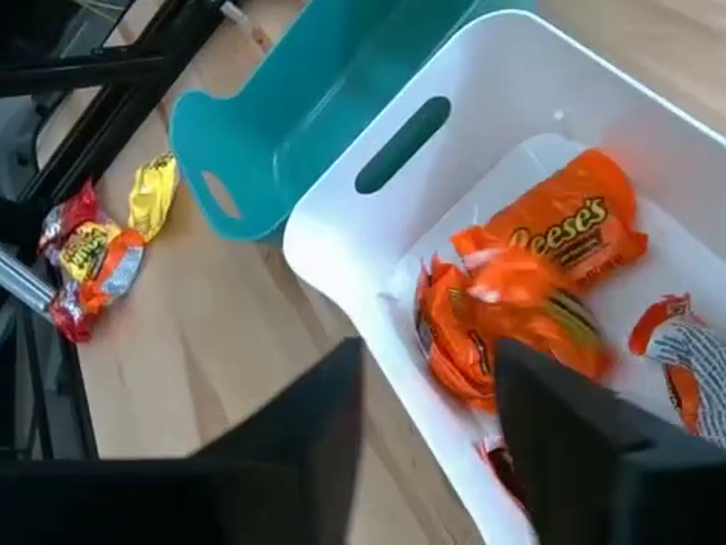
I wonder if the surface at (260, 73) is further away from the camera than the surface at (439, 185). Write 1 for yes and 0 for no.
1
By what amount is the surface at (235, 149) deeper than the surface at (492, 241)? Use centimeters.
11.3
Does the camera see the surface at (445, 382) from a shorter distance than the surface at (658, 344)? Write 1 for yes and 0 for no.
0
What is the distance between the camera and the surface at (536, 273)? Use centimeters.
19.9
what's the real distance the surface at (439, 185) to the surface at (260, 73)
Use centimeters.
15.5
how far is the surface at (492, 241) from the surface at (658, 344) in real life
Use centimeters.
7.9
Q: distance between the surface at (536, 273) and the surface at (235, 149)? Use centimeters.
22.0
